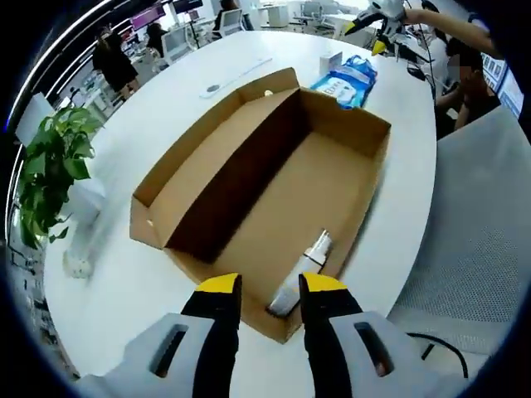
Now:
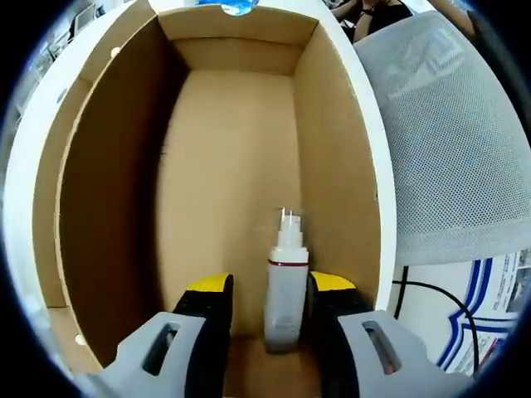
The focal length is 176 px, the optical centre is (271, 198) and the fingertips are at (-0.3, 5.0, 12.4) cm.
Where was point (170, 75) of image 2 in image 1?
[298, 129]
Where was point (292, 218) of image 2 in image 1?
[326, 238]
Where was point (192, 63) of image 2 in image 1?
[314, 127]
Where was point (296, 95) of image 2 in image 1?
[369, 172]
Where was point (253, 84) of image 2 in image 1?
[345, 156]
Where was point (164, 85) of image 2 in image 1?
[293, 134]
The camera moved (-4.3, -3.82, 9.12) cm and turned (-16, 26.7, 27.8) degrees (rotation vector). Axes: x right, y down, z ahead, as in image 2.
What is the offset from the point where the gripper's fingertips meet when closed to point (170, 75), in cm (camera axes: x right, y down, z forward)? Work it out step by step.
Same point in image 1: (298, 129)
Lens distortion: too large to triangulate
Depth by eye ≈ 13.5 cm
Right of the camera ≈ -11.2 cm
Down from the camera ≈ -13.6 cm
From the fingertips = (right, down, depth) - fingertips = (-11.2, -13.6, 13.5) - (-0.3, 5.0, 12.4) = (-10.9, -18.6, 1.1) cm
Between the fingers? no
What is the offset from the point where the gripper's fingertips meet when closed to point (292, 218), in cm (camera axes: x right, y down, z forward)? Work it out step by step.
Same point in image 1: (326, 238)
Lens distortion: too large to triangulate
Depth by eye ≈ 13.0 cm
Right of the camera = (x - centre x) · depth / focal length = (292 - 271) · 13.0 / 176 = 1.6 cm
Down from the camera = (y - centre y) · depth / focal length = (218 - 198) · 13.0 / 176 = 1.5 cm
From the fingertips = (right, down, depth) - fingertips = (1.6, 1.5, 13.0) - (-0.3, 5.0, 12.4) = (1.9, -3.5, 0.6) cm
Between the fingers? no
